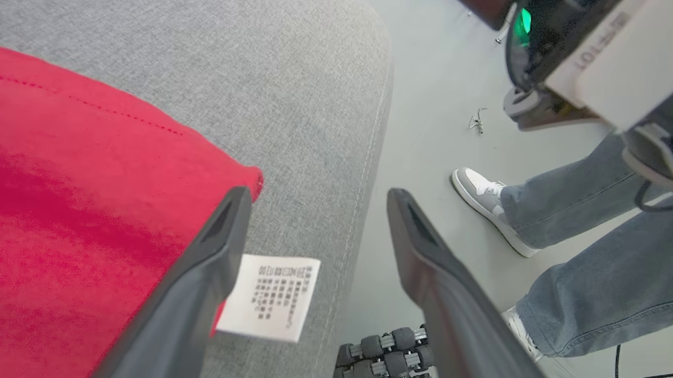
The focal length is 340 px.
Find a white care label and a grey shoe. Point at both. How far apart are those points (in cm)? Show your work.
White care label: pixel (266, 308), depth ≈ 10.7 cm
Grey shoe: pixel (481, 190), depth ≈ 90.5 cm
Offset across the image ≈ 47.2 cm
Depth offset = 90.5 - 10.7 = 79.8 cm
Straight-line distance = sqrt(offset across the image^2 + depth offset^2) = sqrt(47.2^2 + 79.8^2) = 92.7 cm
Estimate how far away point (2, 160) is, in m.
0.105
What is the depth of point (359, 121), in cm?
25.3
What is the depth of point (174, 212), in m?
0.120
